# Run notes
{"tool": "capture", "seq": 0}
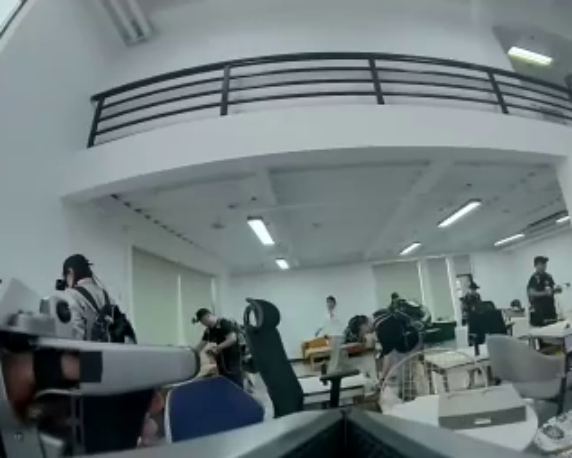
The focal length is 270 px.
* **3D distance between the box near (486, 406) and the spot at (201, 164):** 8.1 feet
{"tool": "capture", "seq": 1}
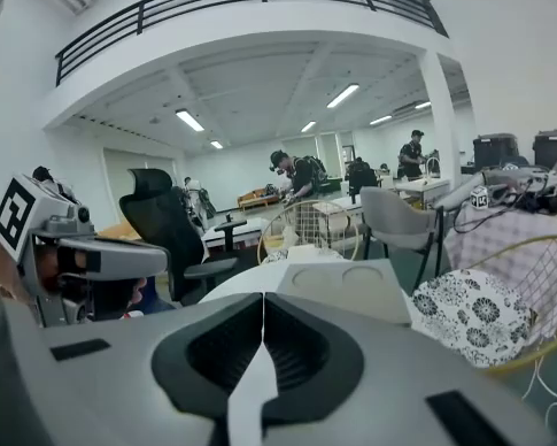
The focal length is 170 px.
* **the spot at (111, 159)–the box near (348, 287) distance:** 13.8 feet
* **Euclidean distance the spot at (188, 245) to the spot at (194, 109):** 10.5 feet
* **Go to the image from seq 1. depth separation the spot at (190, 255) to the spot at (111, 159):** 4.7 feet
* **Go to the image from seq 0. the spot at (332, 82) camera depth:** 8.8 feet
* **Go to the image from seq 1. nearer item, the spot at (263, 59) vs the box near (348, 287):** The box near (348, 287)
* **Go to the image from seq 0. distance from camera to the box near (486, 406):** 1.6 feet
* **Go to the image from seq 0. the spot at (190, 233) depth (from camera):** 15.7 feet
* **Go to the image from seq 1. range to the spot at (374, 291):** 0.9 feet
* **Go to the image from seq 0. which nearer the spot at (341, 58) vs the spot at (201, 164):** The spot at (201, 164)
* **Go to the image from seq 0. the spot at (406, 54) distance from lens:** 9.0 feet
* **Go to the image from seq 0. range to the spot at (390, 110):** 7.7 feet
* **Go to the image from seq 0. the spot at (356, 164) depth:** 9.9 feet
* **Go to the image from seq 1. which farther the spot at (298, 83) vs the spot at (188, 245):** The spot at (298, 83)
